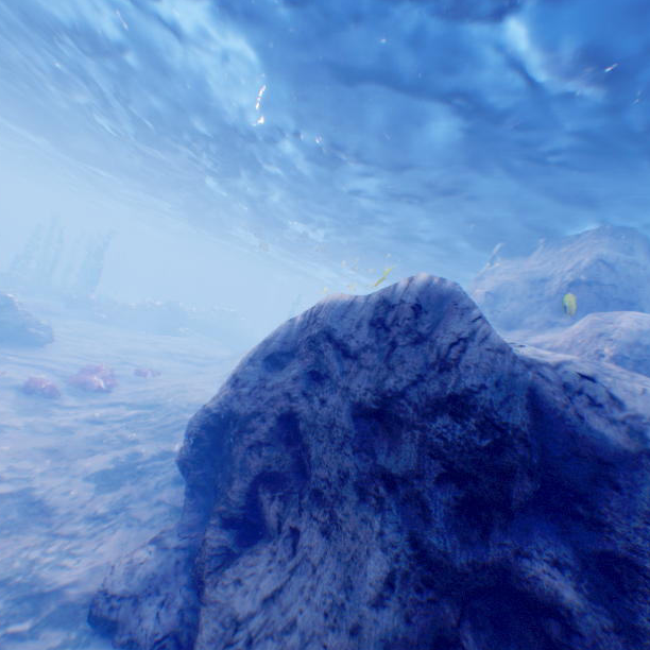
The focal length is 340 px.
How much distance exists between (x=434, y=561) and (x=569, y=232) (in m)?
14.5

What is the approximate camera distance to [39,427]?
10.5 metres

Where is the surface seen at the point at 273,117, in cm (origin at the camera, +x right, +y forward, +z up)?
(-193, 1260, 778)

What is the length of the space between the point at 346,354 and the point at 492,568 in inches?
113

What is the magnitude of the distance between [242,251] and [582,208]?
41363 mm

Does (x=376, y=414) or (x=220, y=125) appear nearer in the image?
(x=376, y=414)

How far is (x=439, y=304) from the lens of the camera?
178 inches

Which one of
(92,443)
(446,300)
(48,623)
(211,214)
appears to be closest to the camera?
(446,300)

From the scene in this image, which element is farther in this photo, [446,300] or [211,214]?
[211,214]

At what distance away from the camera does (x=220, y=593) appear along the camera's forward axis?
4.21 m

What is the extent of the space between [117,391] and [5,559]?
9.54 meters

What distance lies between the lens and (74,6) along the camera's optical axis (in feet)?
34.0

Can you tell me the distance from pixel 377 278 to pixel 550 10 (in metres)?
28.4

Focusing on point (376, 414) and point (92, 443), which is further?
point (92, 443)

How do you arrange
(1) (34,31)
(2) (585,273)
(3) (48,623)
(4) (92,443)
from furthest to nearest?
(1) (34,31), (2) (585,273), (4) (92,443), (3) (48,623)

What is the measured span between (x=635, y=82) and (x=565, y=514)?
8638 millimetres

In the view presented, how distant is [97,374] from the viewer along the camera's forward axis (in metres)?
15.0

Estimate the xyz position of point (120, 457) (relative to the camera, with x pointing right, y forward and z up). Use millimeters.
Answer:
(-5667, 9465, -3662)

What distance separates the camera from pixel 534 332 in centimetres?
1041

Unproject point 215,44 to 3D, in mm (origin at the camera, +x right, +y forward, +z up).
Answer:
(-3245, 9898, 8300)

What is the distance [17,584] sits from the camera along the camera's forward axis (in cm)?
577

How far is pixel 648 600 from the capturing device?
302 cm

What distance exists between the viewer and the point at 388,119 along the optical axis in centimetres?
1058
